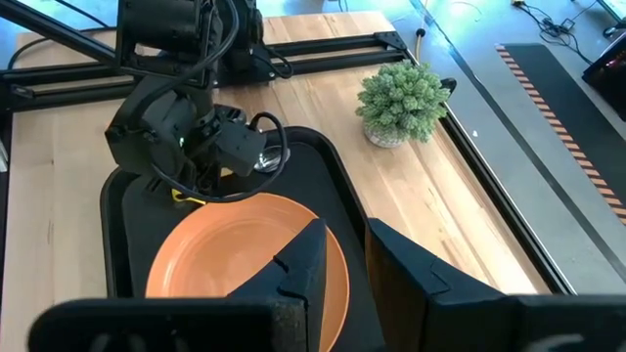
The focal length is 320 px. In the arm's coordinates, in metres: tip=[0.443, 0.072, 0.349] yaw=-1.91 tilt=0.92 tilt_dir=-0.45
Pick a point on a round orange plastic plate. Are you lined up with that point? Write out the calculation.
Round orange plastic plate: at (227, 240)
Where the gripper would land if lowered vertically: (288, 333)
Gap right in the image ~ -0.092 m
Gap up in the image ~ 0.117 m
Image right, in the arm's axes = (cos(yaw), sin(yaw)) = (cos(-1.91), sin(-1.91)) = (-0.333, -0.943)
Image up, in the arm's axes = (-sin(yaw), cos(yaw)) = (0.943, -0.333)
Move = gap right * image right + gap up * image up = -0.092 * (-0.333, -0.943) + 0.117 * (0.943, -0.333) = (0.141, 0.048) m
Target = tip + move = (0.443, 0.072) + (0.141, 0.048) = (0.584, 0.120) m
Length of the move = sqrt(0.141**2 + 0.048**2) = 0.149 m
Lined up (within 0.02 m)? 0.149 >= 0.02, so no
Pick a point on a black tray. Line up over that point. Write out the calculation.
Black tray: at (314, 167)
Where the gripper would land if lowered vertically: (288, 333)
Gap right in the image ~ 0.032 m
Gap up in the image ~ 0.256 m
Image right, in the arm's axes = (cos(yaw), sin(yaw)) = (cos(-1.91), sin(-1.91)) = (-0.333, -0.943)
Image up, in the arm's axes = (-sin(yaw), cos(yaw)) = (0.943, -0.333)
Move = gap right * image right + gap up * image up = 0.032 * (-0.333, -0.943) + 0.256 * (0.943, -0.333) = (0.231, -0.115) m
Target = tip + move = (0.443, 0.072) + (0.231, -0.115) = (0.674, -0.043) m
Length of the move = sqrt(0.231**2 + (-0.115)**2) = 0.258 m
Already lined up (within 0.02 m)? 0.258 >= 0.02, so no
